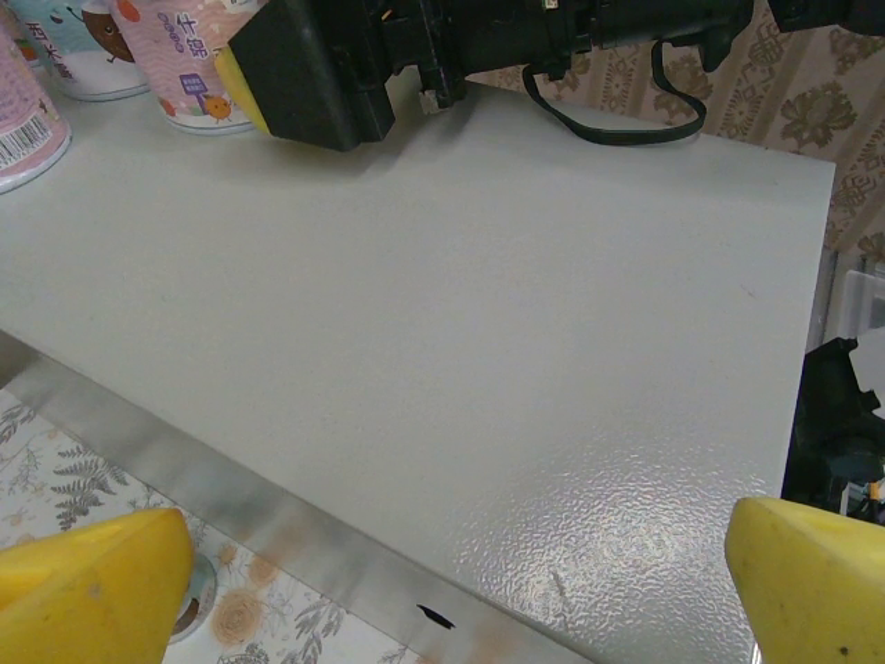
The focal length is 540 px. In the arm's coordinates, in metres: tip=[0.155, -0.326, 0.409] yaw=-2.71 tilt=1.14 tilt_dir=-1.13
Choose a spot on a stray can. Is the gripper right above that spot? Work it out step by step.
Stray can: pixel (35, 137)
Going straight down, the gripper lands at: (464, 594)
Offset right in the image: about -0.183 m
Offset up in the image: about 0.182 m
Image right, in the arm's axes = (cos(yaw), sin(yaw)) = (cos(-2.71), sin(-2.71)) = (-0.908, -0.418)
Image up, in the arm's axes = (-sin(yaw), cos(yaw)) = (0.418, -0.908)
Move = offset right * image right + offset up * image up = -0.183 * (-0.908, -0.418) + 0.182 * (0.418, -0.908) = (0.242, -0.089) m
New position = tip + move = (0.155, -0.326) + (0.242, -0.089) = (0.397, -0.415) m
Length of the move = sqrt(0.242^2 + (-0.089)^2) = 0.258 m
Lined up (within 0.02 m)? 0.258 >= 0.02, so no
